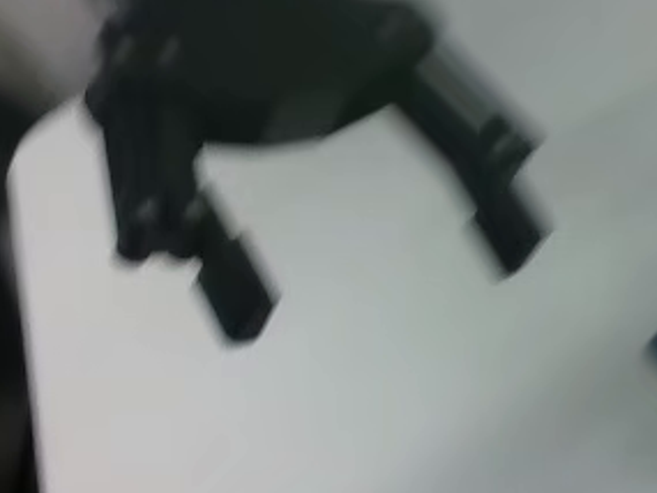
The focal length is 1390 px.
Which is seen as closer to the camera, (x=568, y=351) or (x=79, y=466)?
(x=568, y=351)

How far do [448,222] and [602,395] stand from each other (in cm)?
13.5

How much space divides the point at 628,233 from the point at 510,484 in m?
0.107

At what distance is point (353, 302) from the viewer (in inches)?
21.10

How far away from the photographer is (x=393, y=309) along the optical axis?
51.9 cm

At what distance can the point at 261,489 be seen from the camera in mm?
487

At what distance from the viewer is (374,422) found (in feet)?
1.569

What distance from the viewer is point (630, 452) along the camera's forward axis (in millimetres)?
412

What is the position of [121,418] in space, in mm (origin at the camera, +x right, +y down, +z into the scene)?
(-81, 68, 567)

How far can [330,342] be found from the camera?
52.8 centimetres

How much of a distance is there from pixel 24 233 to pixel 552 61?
0.312 metres

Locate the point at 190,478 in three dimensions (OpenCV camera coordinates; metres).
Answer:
(-0.049, 0.084, 0.514)

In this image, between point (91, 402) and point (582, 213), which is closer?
point (582, 213)

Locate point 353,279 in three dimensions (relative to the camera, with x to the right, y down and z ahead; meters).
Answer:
(0.010, 0.013, 0.546)

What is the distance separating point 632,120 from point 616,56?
0.051 meters

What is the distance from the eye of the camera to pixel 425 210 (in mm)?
566

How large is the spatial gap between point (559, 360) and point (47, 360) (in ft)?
0.884

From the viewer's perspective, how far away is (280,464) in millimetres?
491

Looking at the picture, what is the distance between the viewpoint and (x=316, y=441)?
0.489m

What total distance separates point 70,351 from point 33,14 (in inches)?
11.32
